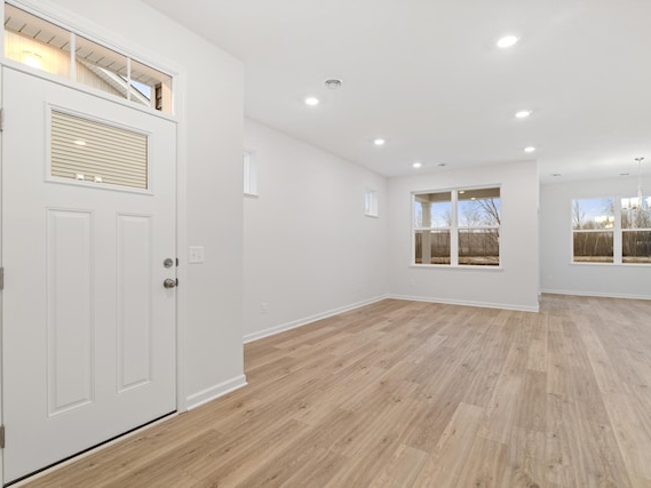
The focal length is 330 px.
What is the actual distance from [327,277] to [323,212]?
3.54 feet

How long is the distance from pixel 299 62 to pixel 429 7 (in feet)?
3.67

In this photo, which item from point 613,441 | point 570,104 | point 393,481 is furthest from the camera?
point 570,104

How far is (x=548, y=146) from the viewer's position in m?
5.13

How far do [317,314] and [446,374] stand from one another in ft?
8.22

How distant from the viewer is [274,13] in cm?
221

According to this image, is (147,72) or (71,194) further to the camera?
(147,72)

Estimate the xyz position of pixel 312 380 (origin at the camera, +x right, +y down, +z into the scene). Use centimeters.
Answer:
(-11, 118, 285)

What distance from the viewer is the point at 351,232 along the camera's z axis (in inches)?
240

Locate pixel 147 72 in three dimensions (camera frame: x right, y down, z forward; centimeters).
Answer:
(-118, -113, 217)

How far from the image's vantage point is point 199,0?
2.09m

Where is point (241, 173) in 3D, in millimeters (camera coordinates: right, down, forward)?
(-696, -591, 2741)

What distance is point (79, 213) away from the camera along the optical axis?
5.94 feet

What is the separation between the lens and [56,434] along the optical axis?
1.73m

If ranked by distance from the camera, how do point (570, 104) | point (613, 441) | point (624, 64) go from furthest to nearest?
point (570, 104) → point (624, 64) → point (613, 441)

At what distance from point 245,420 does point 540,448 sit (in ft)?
5.92

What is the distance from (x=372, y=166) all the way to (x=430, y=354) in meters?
4.00

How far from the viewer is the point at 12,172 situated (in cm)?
159

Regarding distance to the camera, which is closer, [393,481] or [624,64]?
[393,481]

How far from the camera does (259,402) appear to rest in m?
2.44

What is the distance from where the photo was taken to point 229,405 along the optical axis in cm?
240

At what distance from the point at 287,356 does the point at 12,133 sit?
9.13 feet

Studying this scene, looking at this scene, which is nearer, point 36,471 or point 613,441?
point 36,471
